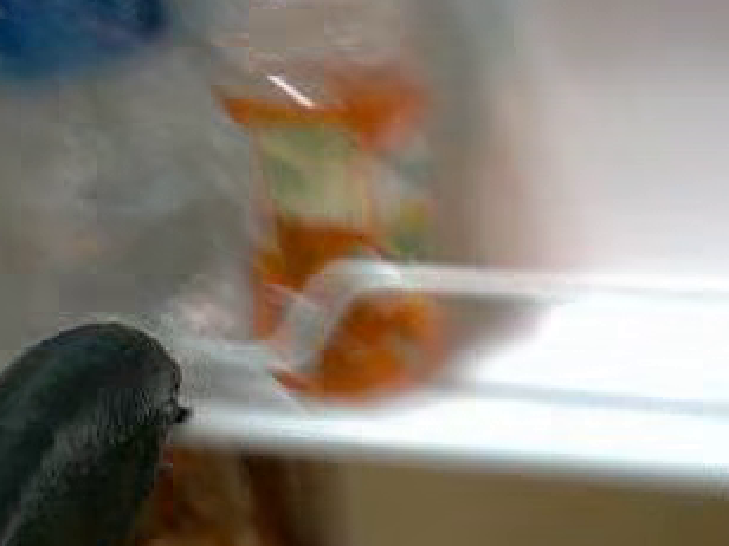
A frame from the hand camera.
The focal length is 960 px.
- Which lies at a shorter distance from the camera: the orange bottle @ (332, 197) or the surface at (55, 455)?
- The surface at (55, 455).
